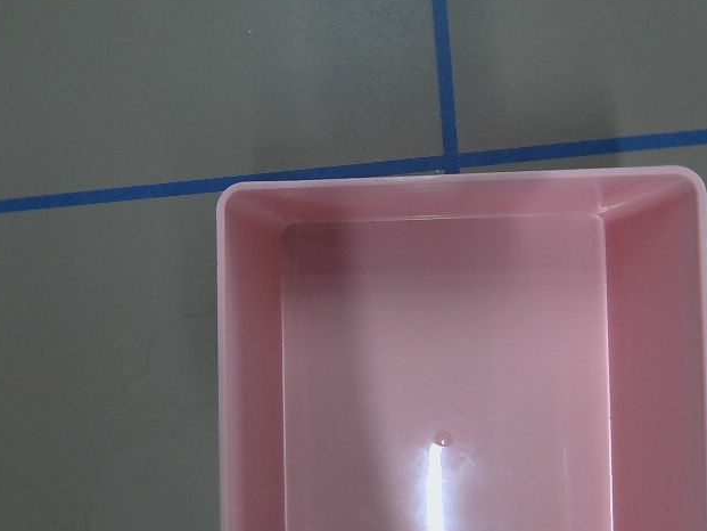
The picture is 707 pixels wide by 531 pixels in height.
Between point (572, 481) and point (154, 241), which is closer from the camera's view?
point (572, 481)

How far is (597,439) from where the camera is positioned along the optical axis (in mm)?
356

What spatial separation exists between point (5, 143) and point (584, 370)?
45.8cm

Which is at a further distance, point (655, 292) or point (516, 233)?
point (516, 233)

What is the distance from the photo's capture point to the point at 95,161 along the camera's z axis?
0.396m

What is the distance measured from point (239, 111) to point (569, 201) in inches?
9.31

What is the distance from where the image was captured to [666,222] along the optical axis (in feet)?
0.940

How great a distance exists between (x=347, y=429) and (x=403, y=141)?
0.678ft

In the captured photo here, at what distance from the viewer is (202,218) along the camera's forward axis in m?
0.387

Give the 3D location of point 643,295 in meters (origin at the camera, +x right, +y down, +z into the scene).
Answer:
(0.172, 0.018, 0.312)

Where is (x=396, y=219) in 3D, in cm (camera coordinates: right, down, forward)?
(3.0, -3.2, 36.9)

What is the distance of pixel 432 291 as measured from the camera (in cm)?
36.7

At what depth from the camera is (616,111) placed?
36.0 cm

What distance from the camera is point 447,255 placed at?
1.203ft

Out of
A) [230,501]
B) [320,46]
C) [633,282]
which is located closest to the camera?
[230,501]

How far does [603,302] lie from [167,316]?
309 millimetres

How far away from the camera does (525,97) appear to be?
1.202 ft

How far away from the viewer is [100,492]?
392 mm

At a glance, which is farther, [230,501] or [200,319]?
[200,319]

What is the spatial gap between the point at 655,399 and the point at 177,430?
0.317m

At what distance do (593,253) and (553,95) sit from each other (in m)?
0.113

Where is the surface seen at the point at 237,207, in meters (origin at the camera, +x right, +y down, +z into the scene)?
(-0.064, -0.032, 0.291)

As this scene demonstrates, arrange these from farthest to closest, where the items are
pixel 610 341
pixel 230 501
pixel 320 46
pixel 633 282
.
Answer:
pixel 320 46
pixel 610 341
pixel 633 282
pixel 230 501
